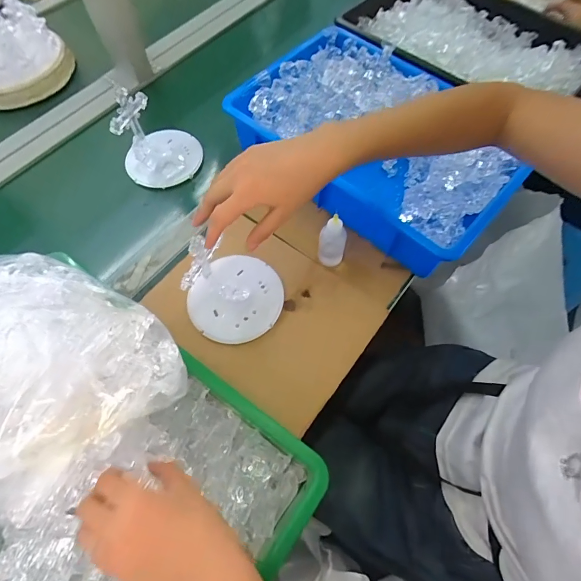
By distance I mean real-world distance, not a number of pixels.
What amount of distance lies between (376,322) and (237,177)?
283 mm

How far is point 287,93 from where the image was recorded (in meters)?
0.590

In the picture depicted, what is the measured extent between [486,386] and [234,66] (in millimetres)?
869

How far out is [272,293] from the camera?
511 millimetres

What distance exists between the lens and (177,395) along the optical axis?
32.0 centimetres

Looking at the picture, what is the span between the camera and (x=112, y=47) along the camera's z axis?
0.706 metres

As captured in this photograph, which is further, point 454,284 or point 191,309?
point 454,284

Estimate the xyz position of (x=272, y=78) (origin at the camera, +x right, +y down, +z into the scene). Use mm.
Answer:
(-30, -345, 594)

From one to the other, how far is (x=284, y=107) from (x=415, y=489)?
594 millimetres

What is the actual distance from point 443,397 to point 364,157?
36.2cm

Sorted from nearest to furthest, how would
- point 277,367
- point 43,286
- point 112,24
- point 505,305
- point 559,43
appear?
point 43,286, point 277,367, point 559,43, point 112,24, point 505,305

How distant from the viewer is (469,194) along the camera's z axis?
511mm

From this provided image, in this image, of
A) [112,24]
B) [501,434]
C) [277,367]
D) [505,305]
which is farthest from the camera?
[505,305]

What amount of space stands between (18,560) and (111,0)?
79.2cm

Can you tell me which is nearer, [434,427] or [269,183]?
[269,183]

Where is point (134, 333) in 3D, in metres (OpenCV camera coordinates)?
(-0.139, 0.038, 0.326)

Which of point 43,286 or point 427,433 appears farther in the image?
point 427,433

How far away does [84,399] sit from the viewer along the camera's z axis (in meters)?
0.287

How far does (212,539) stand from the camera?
0.891 ft

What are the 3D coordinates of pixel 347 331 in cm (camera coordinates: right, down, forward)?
(7.7, 5.6, 49.6)

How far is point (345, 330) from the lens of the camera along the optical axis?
0.496 m

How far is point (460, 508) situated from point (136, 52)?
0.912 meters

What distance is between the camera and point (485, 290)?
0.808 metres
